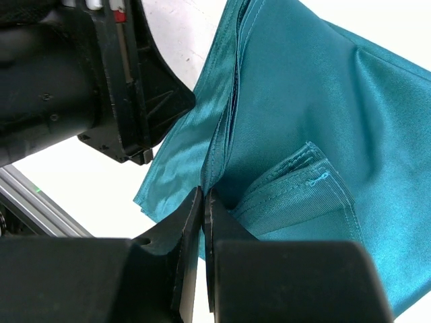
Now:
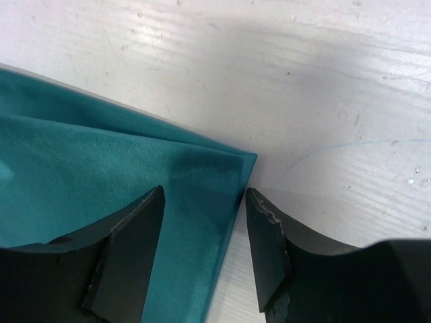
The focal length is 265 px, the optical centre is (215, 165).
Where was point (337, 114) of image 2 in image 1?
out of view
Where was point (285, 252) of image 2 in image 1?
on the gripper
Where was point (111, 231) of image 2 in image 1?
on the gripper
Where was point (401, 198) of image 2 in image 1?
out of view
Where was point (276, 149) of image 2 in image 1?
out of view
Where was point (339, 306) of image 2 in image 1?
on the gripper
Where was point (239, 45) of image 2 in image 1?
out of view
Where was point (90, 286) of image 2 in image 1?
on the gripper
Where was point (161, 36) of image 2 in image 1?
out of view
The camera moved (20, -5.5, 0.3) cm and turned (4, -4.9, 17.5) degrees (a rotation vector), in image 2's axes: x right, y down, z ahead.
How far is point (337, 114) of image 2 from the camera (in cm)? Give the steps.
Same point in image 1: out of view, so can't triangulate
Depth by eye ≈ 12.3 cm
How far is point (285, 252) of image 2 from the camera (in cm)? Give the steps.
Same point in image 1: it moves with the camera, so can't triangulate
Depth by eye ≈ 7.0 cm
